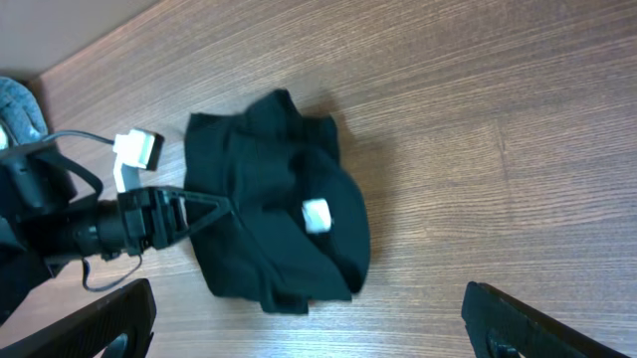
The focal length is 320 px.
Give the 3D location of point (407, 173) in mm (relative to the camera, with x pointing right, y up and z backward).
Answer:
(91, 5, -320)

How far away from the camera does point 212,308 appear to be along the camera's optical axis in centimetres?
41.4

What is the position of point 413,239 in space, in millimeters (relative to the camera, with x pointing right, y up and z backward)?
(96, -60, -317)

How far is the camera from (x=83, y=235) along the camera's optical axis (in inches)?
12.24

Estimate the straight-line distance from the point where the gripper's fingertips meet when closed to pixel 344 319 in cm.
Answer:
27.7

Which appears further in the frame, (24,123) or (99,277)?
(24,123)

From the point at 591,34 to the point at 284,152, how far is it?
27.0 cm

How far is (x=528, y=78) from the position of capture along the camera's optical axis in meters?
0.280

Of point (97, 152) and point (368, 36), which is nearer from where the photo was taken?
point (368, 36)

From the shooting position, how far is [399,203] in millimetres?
323

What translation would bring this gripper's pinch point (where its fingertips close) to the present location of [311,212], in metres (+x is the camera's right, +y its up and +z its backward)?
(-0.004, 0.005, -0.191)

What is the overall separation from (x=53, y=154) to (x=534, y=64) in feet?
1.464

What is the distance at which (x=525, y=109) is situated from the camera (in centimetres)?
28.0

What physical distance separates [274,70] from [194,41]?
0.135 m

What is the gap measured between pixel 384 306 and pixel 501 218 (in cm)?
14.1

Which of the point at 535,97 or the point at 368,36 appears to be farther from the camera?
the point at 368,36

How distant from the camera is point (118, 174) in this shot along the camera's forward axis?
13.03 inches

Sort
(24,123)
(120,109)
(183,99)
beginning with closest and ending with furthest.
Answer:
1. (183,99)
2. (120,109)
3. (24,123)

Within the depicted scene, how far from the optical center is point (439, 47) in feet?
1.012

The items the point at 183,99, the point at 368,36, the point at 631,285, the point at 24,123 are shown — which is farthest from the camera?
the point at 24,123

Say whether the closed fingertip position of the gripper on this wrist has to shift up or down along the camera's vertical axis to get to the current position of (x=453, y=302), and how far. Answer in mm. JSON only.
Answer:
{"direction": "down", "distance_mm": 82}

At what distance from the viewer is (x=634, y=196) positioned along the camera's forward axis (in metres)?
0.251

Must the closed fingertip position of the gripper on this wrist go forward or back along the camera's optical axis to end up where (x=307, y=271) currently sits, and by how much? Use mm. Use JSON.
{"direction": "forward", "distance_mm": 191}

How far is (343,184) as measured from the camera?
27.6cm

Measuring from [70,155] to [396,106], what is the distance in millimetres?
539

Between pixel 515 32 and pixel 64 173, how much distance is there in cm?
44.3

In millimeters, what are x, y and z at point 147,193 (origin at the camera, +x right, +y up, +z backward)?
(-161, -14, -308)
